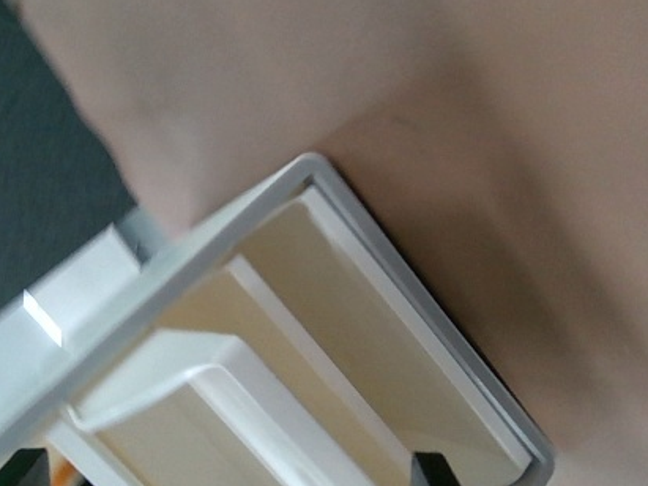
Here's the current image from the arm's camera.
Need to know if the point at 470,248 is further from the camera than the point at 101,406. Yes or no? yes
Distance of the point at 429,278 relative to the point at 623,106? approx. 7.5 in
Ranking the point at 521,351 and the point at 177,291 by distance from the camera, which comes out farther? the point at 521,351
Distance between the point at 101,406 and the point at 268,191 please approx. 6.0 in
